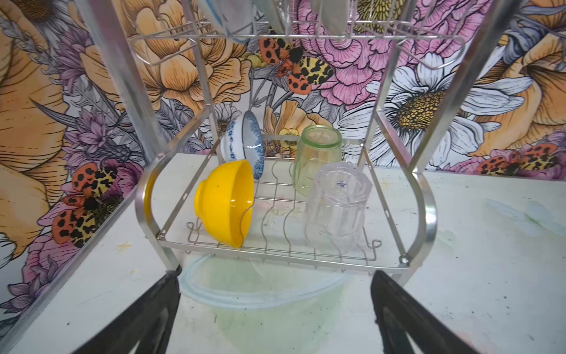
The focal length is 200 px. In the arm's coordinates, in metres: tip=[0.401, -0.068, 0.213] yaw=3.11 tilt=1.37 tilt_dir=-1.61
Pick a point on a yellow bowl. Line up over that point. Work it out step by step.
Yellow bowl: pixel (225, 193)
Going straight down, the gripper lands: below the picture
Error right in the picture ~ -0.054 m
Error up in the picture ~ 0.119 m
Picture right, in the arm's axes = (cos(yaw), sin(yaw)) = (cos(3.11), sin(3.11)) = (-1.000, 0.032)
Picture up, in the arm's axes = (-sin(yaw), cos(yaw)) = (-0.032, -1.000)
Move = error right * picture right + error up * picture up = -0.054 * (-1.000, 0.032) + 0.119 * (-0.032, -1.000) = (0.050, -0.121) m
Target = tip + move = (0.401, -0.068) + (0.050, -0.121) = (0.451, -0.189) m
Length of the move = sqrt(0.050**2 + (-0.121)**2) = 0.131 m
Lined up before moving (within 0.02 m)? 0.131 >= 0.02, so no
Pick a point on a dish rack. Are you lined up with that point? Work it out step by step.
Dish rack: pixel (281, 247)
Going straight down, the gripper lands: below the picture
Error right in the picture ~ 0.016 m
Error up in the picture ~ 0.142 m
Picture right, in the arm's axes = (cos(yaw), sin(yaw)) = (cos(3.11), sin(3.11)) = (-1.000, 0.032)
Picture up, in the arm's axes = (-sin(yaw), cos(yaw)) = (-0.032, -1.000)
Move = error right * picture right + error up * picture up = 0.016 * (-1.000, 0.032) + 0.142 * (-0.032, -1.000) = (-0.021, -0.141) m
Target = tip + move = (0.401, -0.068) + (-0.021, -0.141) = (0.380, -0.209) m
Length of the move = sqrt((-0.021)**2 + (-0.141)**2) = 0.143 m
Lined up (within 0.02 m)? 0.143 >= 0.02, so no
